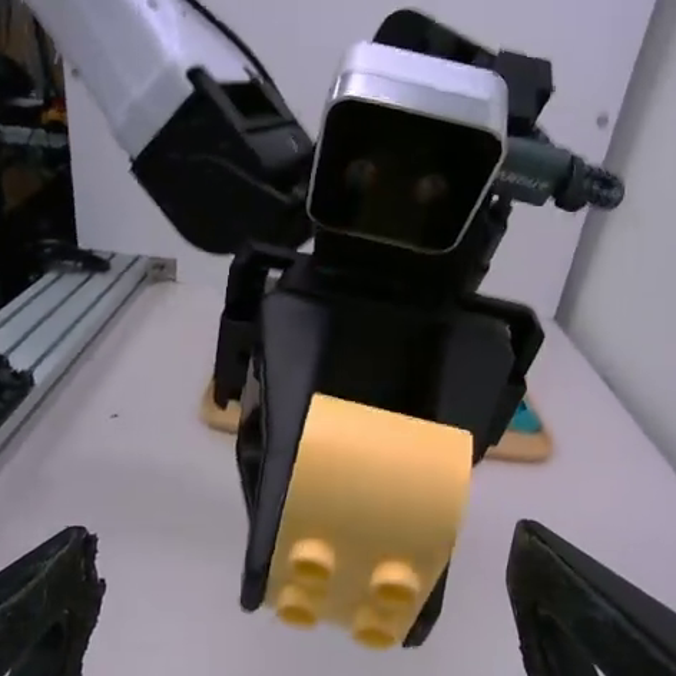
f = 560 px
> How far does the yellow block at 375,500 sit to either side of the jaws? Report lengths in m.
Right by 0.013 m
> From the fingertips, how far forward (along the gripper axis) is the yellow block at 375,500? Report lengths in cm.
1.1 cm
